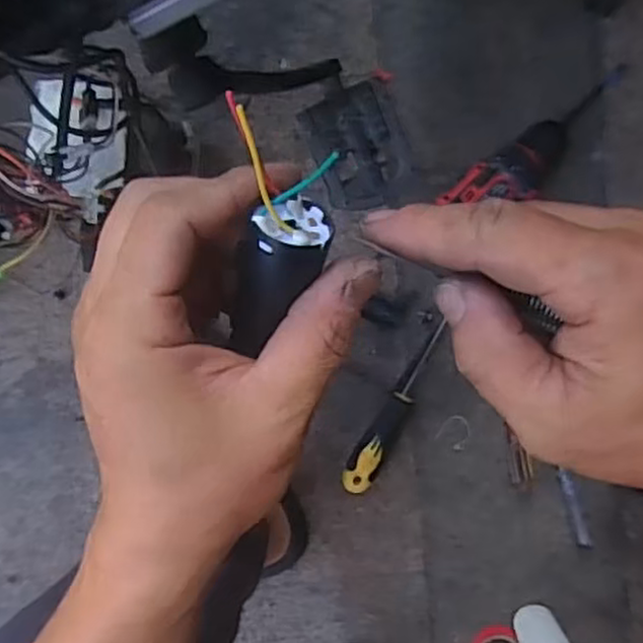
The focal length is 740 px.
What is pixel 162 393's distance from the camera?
21.1cm

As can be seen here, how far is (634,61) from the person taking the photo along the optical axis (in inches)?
27.05

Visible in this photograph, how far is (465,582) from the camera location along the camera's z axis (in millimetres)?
732

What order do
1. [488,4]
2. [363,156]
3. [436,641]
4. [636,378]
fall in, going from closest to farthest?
[636,378] < [363,156] < [488,4] < [436,641]

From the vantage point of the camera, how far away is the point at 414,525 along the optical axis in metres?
0.754

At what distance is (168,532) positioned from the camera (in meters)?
0.222

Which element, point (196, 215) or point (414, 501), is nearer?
point (196, 215)

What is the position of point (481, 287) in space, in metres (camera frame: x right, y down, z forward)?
(0.048, -0.010, 0.224)

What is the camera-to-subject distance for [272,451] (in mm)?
218

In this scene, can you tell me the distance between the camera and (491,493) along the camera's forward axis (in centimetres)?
71.3

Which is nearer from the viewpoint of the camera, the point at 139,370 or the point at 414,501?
the point at 139,370

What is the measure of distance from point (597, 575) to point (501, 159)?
0.429 m

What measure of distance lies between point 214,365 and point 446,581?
1.964ft

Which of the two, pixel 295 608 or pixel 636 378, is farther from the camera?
pixel 295 608

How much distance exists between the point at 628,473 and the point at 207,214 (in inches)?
5.76

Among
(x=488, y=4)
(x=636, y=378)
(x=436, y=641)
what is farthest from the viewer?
(x=436, y=641)

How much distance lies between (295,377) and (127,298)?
53mm

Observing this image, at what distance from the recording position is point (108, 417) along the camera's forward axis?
8.50 inches

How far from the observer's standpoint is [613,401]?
0.208 metres

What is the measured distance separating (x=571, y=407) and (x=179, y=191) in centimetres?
13.0

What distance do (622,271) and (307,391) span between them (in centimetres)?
9.4

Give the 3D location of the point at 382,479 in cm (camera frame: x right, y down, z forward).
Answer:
(6.3, 16.2, 75.1)

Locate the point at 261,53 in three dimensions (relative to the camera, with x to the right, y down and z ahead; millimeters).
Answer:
(-57, -253, 721)
